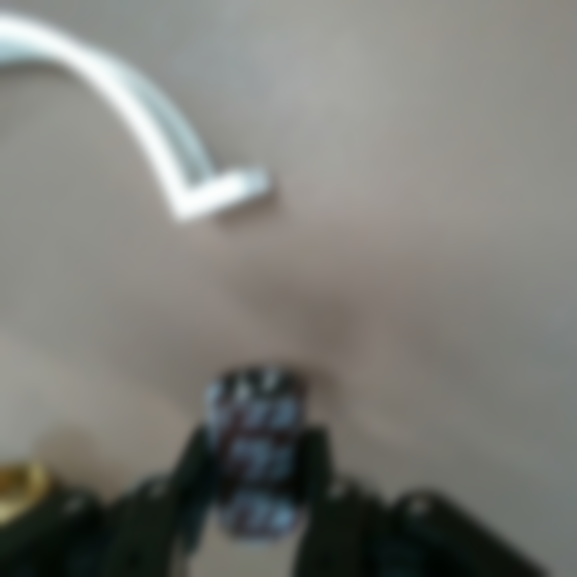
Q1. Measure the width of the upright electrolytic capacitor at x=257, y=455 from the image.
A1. roughly 2.7cm

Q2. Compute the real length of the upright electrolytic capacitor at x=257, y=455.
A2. roughly 5.2cm

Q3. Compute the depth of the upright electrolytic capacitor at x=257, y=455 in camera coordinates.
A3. roughly 13.2cm

